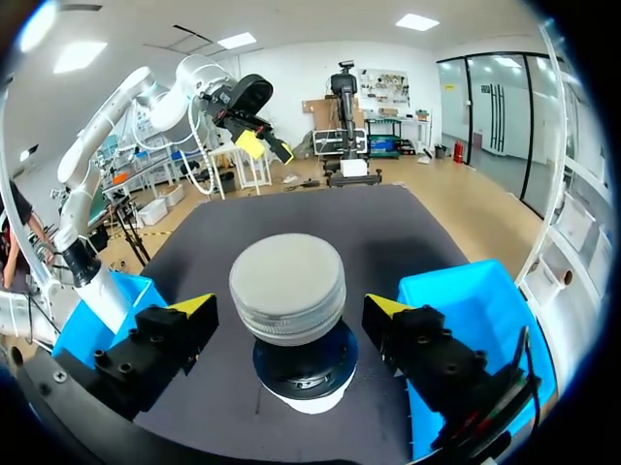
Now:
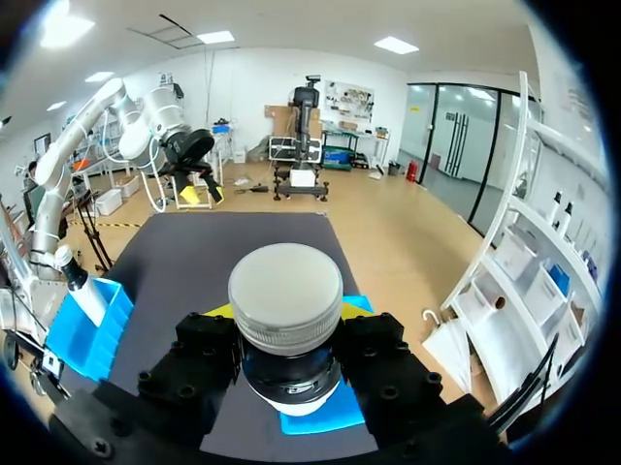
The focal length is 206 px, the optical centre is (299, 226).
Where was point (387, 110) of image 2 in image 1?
[423, 93]
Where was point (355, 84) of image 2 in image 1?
[387, 69]
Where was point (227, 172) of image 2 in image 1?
[274, 172]
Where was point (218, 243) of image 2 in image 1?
[286, 223]
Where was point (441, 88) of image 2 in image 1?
[469, 61]
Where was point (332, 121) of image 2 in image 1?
[372, 109]
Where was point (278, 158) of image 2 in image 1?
[325, 152]
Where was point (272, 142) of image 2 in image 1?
[316, 137]
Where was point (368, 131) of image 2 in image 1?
[408, 115]
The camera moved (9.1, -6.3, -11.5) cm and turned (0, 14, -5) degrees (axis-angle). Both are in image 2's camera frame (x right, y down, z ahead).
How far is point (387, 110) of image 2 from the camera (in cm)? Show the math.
Same point in image 1: (423, 93)
Lens distortion: too large to triangulate
Estimated depth ≈ 386.1 cm
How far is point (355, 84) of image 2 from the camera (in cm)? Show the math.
Same point in image 1: (387, 69)
Lens distortion: too large to triangulate
Estimated depth ≈ 349.6 cm
